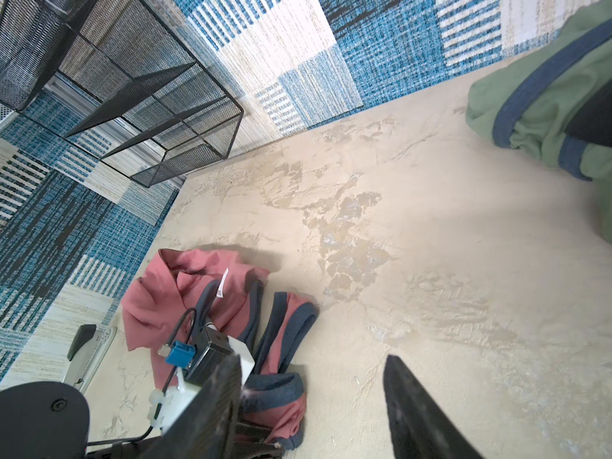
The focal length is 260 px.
[request] What's the z-distance of the point at (529, 389) from the camera?
[reply] The scene depth at the point at (529, 389) is 19 cm.
[request] What distance is the point at (258, 89) from the camera at?
[reply] The point at (258, 89) has a depth from the camera of 51 cm.
[request] What distance separates the point at (288, 41) from the point at (394, 65)?
[reply] The estimated distance from the point at (394, 65) to the point at (288, 41) is 18 cm.
[request] I'm wondering how far the point at (529, 389) is from the point at (258, 89).
[reply] The estimated distance from the point at (529, 389) to the point at (258, 89) is 56 cm.
[request] How much distance separates the camera from the point at (394, 65)?
[reply] The point at (394, 65) lies at roughly 41 cm from the camera.
[request] How far is the point at (222, 439) from me, looking through this camera?
[reply] The estimated depth of the point at (222, 439) from the camera is 8 cm.
[request] quick check: the point at (531, 265) or the point at (288, 41) closer to cam?
[reply] Between the point at (531, 265) and the point at (288, 41), the one closer to the camera is the point at (531, 265).
[request] The point at (425, 244) — depth?
[reply] As far as I can tell, the point at (425, 244) is 28 cm from the camera.
